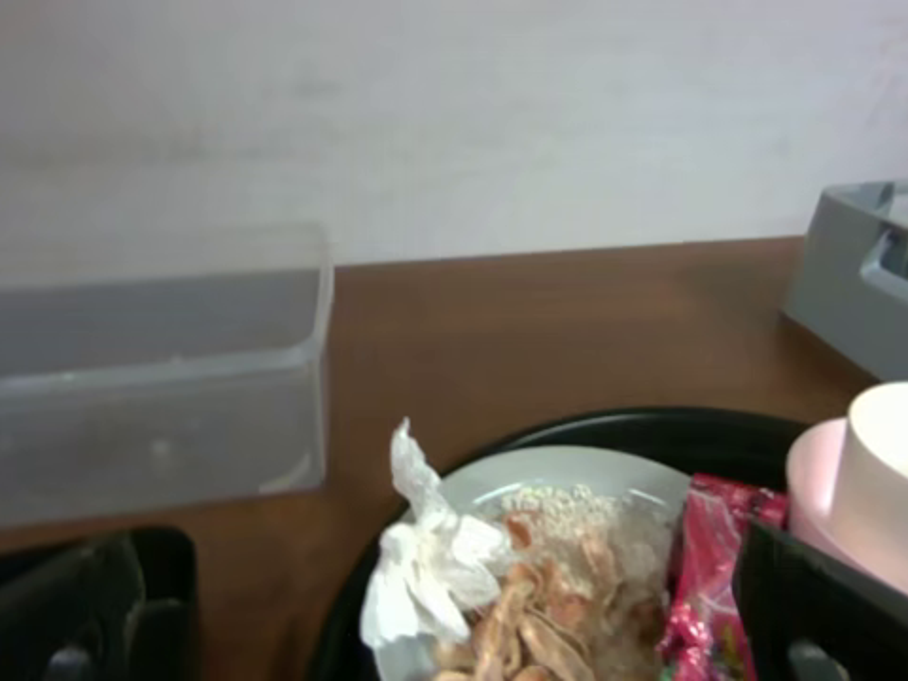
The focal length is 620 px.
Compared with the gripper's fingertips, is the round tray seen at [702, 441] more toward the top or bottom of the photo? Top.
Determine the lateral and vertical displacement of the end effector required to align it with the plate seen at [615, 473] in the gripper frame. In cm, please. Right: 9.3 cm; down: 13.6 cm.
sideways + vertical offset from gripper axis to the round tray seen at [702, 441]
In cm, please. Right: 15.5 cm; down: 14.1 cm.
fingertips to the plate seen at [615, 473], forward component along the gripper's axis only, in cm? 19.3 cm.
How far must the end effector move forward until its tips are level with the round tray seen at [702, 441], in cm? 23.0 cm.
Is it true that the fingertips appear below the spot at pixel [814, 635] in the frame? No.
